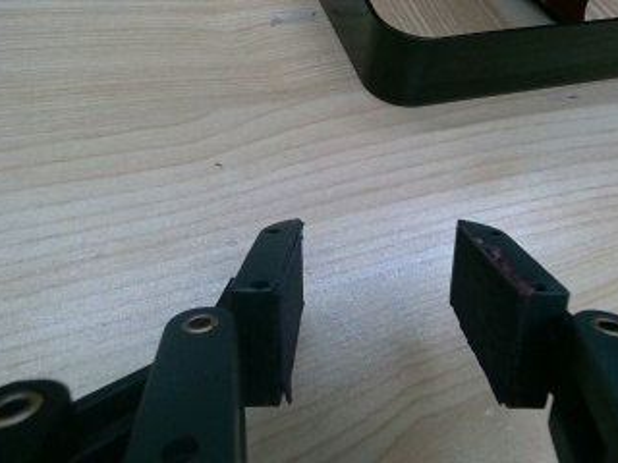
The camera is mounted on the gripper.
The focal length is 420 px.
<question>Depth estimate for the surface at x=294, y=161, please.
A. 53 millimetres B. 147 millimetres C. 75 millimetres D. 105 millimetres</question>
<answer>B</answer>
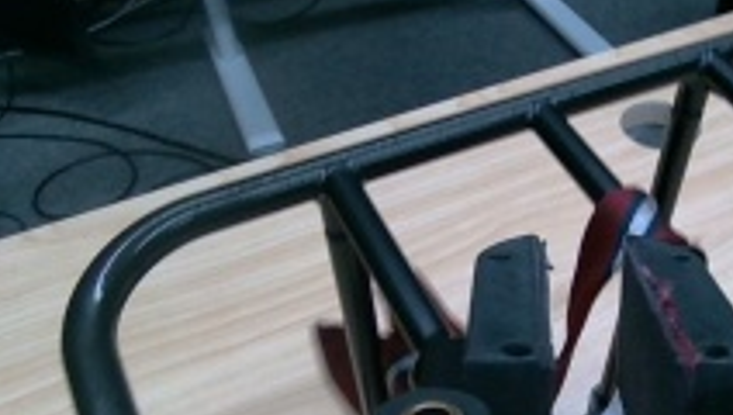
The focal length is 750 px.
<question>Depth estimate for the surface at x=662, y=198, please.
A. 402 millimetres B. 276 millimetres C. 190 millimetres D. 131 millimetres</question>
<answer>C</answer>
